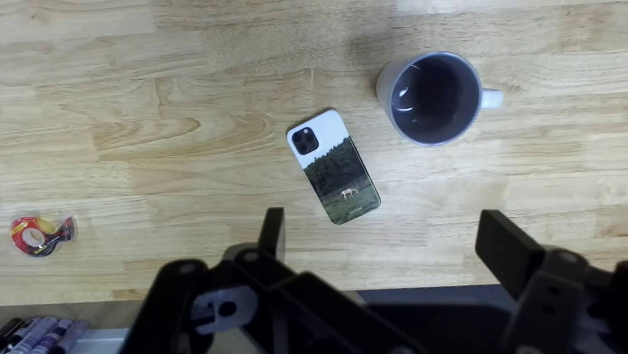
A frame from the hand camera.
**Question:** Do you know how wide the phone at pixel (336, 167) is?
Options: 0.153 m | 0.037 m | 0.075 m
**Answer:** 0.075 m

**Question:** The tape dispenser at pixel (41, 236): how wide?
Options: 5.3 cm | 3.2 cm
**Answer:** 5.3 cm

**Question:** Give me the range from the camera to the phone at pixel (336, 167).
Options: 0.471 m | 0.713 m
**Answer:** 0.471 m

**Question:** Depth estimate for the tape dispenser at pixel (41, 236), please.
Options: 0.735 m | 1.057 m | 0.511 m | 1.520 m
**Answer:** 0.511 m

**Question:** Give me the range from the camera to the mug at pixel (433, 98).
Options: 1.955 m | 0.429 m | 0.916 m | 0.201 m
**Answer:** 0.429 m

